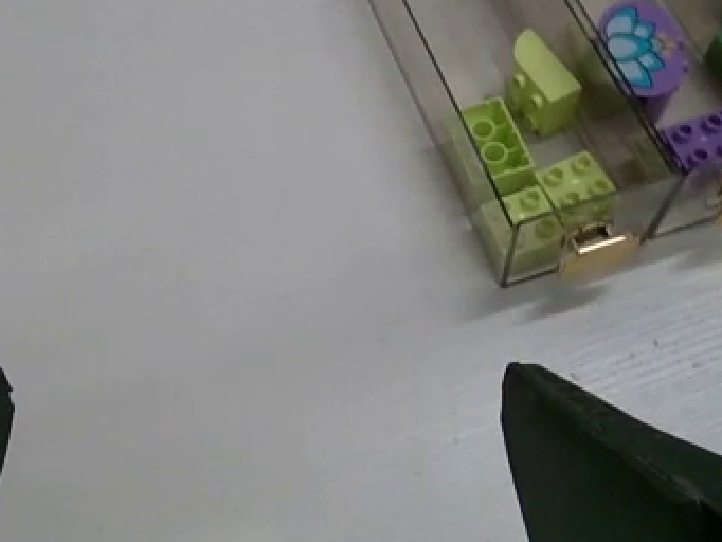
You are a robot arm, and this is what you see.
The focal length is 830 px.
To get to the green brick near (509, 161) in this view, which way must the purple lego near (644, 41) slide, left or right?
left
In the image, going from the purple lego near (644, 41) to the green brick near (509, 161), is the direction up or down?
down
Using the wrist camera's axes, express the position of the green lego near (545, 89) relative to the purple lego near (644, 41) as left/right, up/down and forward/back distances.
left by 5.4 cm / down by 2.7 cm / back by 0.2 cm
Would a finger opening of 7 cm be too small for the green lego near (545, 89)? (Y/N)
N
